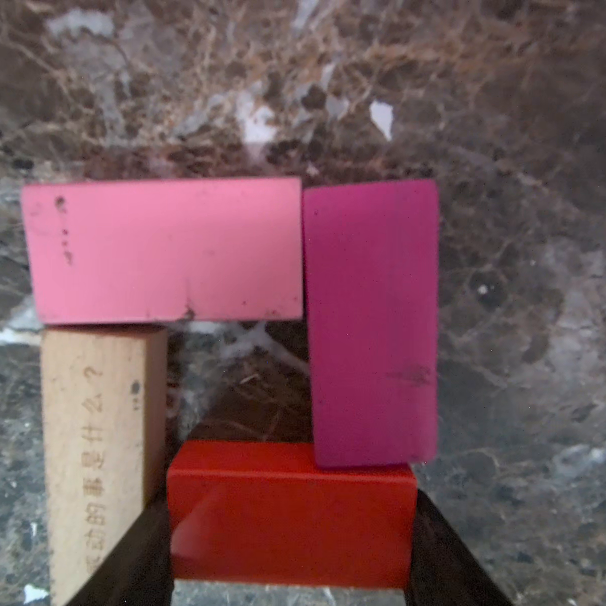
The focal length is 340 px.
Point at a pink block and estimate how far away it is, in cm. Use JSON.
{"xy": [143, 251], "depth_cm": 7.4}
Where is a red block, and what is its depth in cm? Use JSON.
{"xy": [270, 518], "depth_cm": 8.3}
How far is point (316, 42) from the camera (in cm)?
8.0
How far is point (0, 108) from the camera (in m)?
0.084
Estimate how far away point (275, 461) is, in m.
0.086
